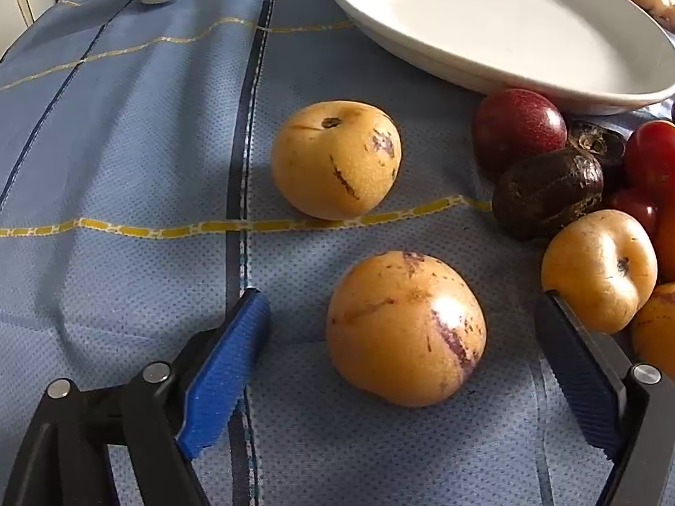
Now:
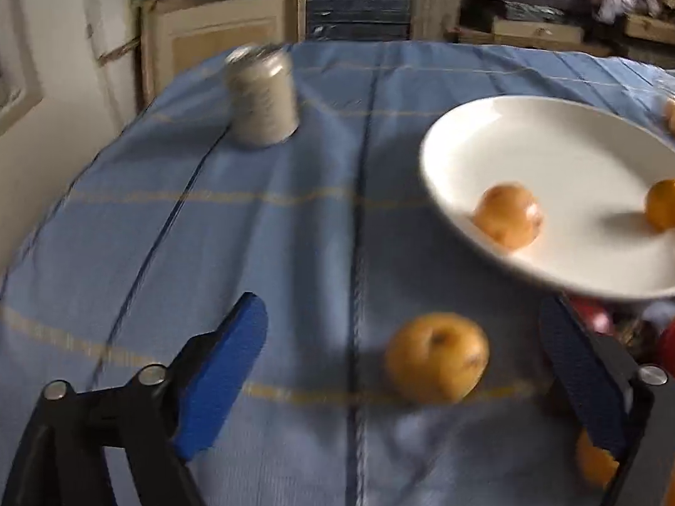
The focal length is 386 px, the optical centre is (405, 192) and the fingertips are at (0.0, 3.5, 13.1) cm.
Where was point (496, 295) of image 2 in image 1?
[421, 103]
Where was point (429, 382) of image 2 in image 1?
[323, 174]
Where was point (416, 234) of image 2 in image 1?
[327, 53]
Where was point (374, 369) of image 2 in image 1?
[264, 186]
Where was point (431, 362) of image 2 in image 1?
[322, 144]
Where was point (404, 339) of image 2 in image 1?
[289, 128]
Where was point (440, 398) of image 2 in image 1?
[343, 200]
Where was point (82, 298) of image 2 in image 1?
out of view
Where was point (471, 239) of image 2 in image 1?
[389, 39]
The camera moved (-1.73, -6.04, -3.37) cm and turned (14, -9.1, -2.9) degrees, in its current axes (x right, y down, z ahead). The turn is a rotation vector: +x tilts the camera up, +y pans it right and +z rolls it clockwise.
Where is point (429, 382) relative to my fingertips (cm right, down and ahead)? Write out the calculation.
Same point in image 1: (323, 174)
Lens distortion: too large to triangulate
Depth by eye ≈ 15.2 cm
Right of the camera ≈ 1.1 cm
Down from the camera ≈ 8.2 cm
Offset = (right, down, depth) - fingertips = (1.1, 8.2, 15.2) - (0.0, 3.5, 13.1) = (1.1, 4.7, 2.1) cm
If I closed now, would that point be between the fingertips? no
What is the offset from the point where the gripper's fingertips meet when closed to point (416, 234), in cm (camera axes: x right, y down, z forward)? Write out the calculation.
Same point in image 1: (327, 53)
Lens distortion: too large to triangulate
Depth by eye ≈ 26.8 cm
Right of the camera = (x - centre x) * depth / focal length = (416 - 405) * 26.8 / 386 = 0.8 cm
Down from the camera = (y - centre y) * depth / focal length = (234 - 192) * 26.8 / 386 = 2.9 cm
Offset = (right, down, depth) - fingertips = (0.8, 2.9, 26.8) - (0.0, 3.5, 13.1) = (0.8, -0.6, 13.7) cm
If I closed now, would that point be between the fingertips? no
